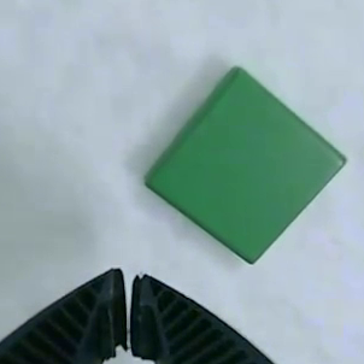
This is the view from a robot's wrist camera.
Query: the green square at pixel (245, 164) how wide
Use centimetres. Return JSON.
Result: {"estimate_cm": 3.6}
